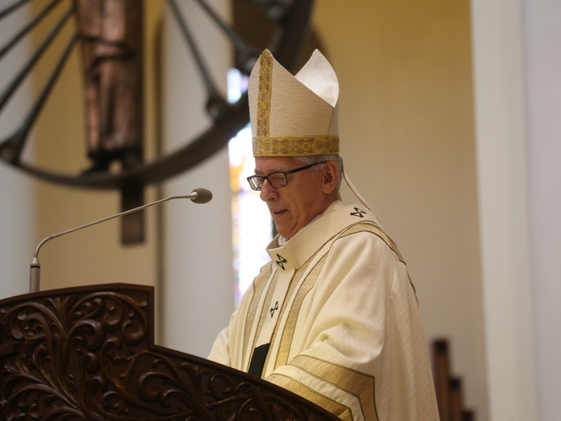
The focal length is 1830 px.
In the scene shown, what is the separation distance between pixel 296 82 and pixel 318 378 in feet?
4.31

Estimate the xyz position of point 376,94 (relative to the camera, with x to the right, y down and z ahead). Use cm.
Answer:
(104, -126, 1985)

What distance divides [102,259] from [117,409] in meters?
14.1

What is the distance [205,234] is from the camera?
15.6 meters

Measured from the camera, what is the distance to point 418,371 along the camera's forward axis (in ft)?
17.2

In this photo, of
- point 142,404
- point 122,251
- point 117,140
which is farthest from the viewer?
point 122,251

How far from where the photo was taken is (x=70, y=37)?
61.1 ft

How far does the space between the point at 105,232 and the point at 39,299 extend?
1393 centimetres

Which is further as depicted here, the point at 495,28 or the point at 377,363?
the point at 495,28

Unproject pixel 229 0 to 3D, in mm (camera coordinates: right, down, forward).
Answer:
(-455, -1859, 16238)

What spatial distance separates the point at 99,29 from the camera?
14.1 meters

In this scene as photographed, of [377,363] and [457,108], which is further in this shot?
[457,108]

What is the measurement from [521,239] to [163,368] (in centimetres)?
548

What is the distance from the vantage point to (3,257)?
587 inches

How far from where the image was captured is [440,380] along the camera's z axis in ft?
60.5

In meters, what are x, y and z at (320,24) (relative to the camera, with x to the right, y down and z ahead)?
(0.43, -1.99, 19.62)

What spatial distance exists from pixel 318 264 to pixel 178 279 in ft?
32.6

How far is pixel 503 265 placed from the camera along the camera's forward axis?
966 cm

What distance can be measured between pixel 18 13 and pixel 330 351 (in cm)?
1182

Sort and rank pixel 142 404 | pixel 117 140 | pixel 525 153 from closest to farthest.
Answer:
pixel 142 404 → pixel 525 153 → pixel 117 140

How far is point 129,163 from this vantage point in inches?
544

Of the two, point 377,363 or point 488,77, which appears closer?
point 377,363

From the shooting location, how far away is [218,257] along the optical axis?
15.3 meters
